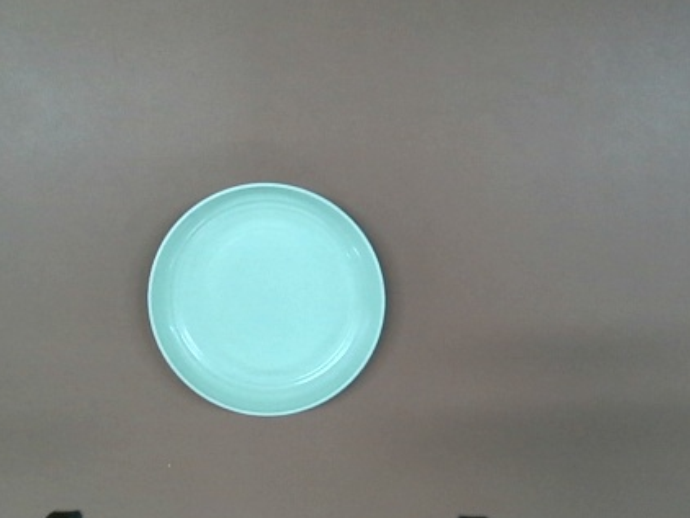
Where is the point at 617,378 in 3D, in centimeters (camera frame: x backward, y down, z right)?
(-57.4, 10.8, 24.5)

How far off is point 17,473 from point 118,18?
1.360ft

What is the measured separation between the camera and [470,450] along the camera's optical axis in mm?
574

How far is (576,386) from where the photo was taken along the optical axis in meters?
0.573

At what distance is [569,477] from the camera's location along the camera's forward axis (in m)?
0.581

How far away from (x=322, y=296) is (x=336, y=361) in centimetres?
5.9

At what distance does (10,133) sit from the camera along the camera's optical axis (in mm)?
530

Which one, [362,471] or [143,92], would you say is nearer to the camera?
[143,92]

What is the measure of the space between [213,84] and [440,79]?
0.190 metres

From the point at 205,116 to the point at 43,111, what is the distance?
137 millimetres

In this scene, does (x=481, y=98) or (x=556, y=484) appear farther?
(x=556, y=484)

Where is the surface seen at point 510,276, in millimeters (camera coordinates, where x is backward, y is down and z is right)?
(-561, 16, 145)

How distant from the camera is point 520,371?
1.868ft

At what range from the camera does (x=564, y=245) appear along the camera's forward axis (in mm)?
561

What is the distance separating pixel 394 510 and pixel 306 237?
10.51 inches

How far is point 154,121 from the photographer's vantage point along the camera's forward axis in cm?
53.4

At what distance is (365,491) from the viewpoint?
57.4 centimetres

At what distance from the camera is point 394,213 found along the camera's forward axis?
0.551 m

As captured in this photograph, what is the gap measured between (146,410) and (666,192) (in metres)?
0.497

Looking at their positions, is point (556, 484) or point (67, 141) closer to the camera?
point (67, 141)

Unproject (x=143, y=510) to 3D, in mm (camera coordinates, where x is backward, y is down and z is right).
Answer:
(-568, 235, -189)
